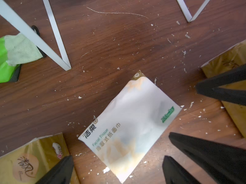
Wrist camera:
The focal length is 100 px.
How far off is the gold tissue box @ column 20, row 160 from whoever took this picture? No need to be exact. 11 centimeters, roughly.
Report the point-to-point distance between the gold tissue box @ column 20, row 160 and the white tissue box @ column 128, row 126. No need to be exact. roughly 14 centimeters
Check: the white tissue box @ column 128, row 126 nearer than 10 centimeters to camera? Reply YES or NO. NO
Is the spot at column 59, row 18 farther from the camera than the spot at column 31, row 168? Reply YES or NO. YES
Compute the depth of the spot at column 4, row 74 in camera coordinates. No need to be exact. Looks like 18 centimeters.
